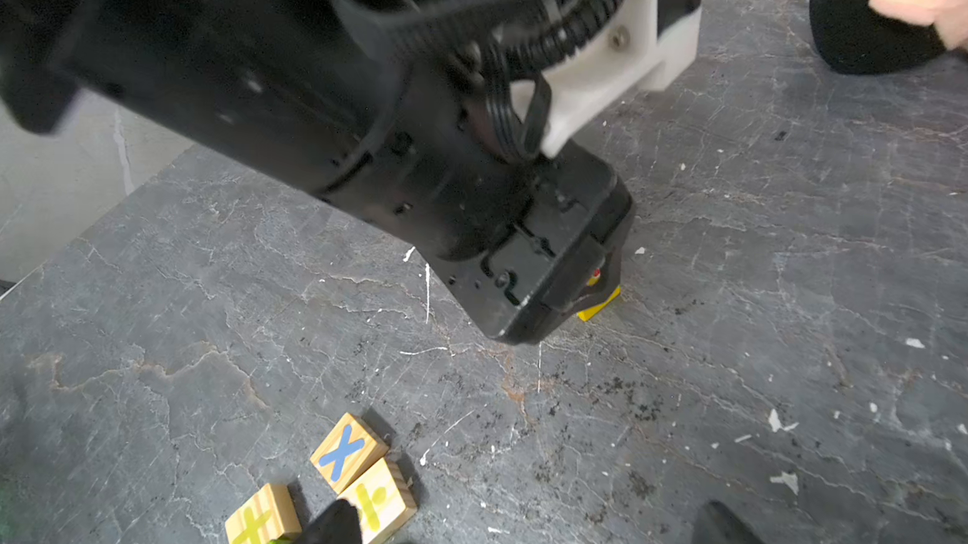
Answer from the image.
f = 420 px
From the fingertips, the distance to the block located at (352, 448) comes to 17.1 cm.
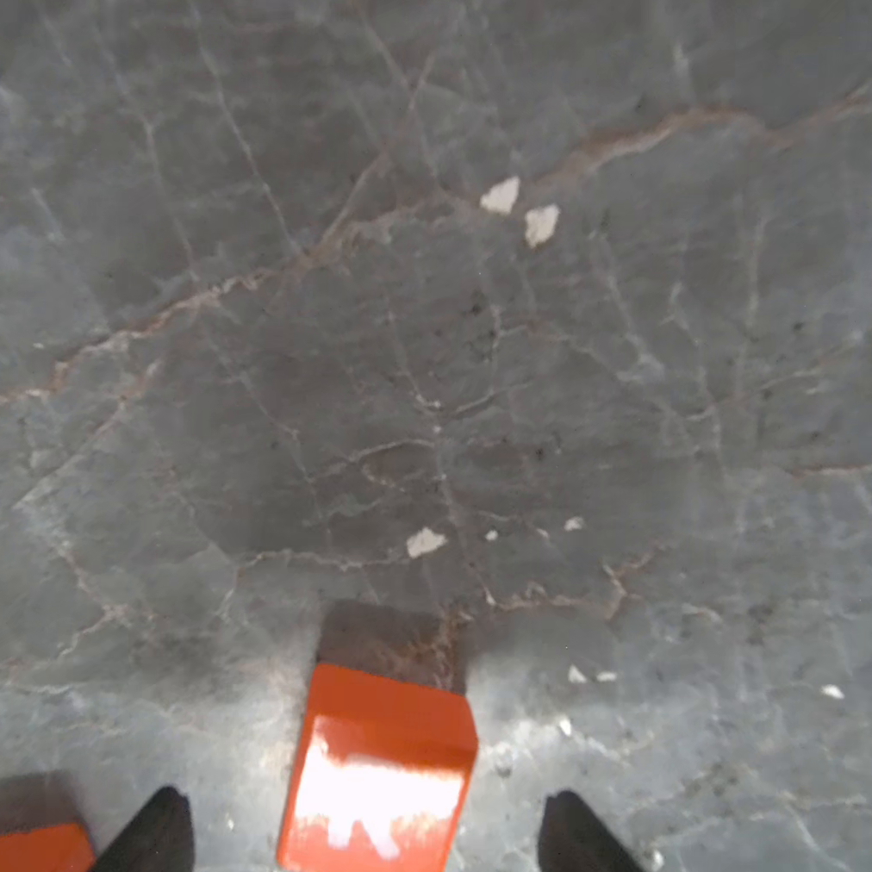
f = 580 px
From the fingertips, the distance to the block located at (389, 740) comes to 1.2 cm.
